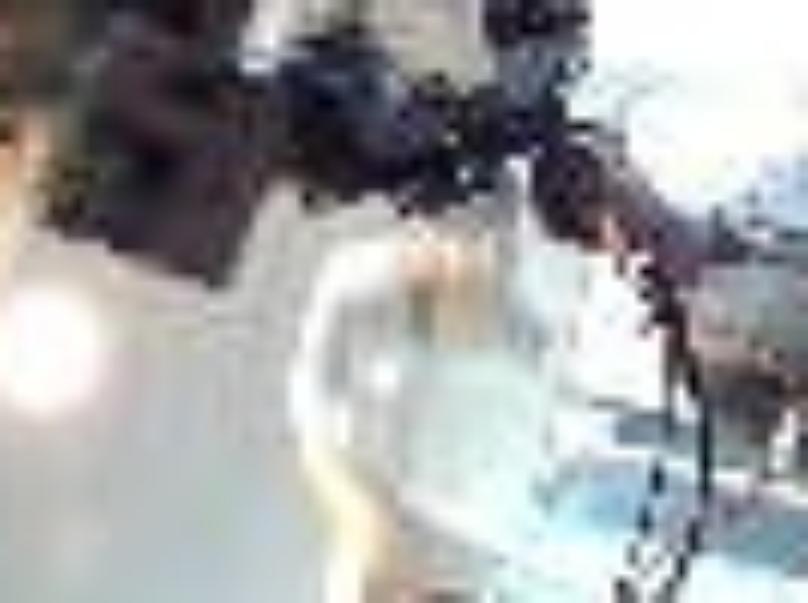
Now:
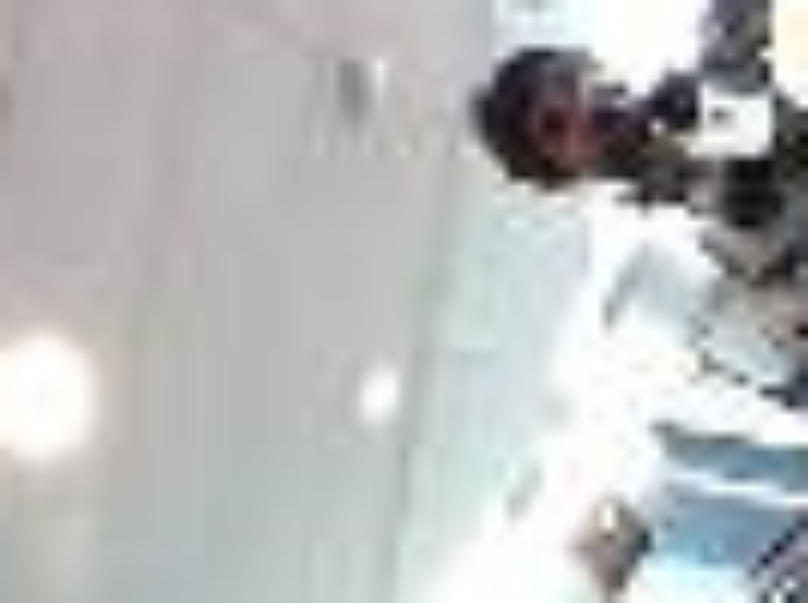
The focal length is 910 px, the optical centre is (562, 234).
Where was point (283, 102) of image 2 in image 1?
hidden
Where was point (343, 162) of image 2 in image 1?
hidden
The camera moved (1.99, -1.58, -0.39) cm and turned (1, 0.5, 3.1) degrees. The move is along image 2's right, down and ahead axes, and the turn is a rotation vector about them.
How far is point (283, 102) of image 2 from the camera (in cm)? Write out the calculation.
Match in image 1: hidden, so can't triangulate
Depth ≈ 279.3 cm
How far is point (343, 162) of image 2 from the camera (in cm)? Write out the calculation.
Match in image 1: hidden, so can't triangulate
Depth ≈ 315.2 cm
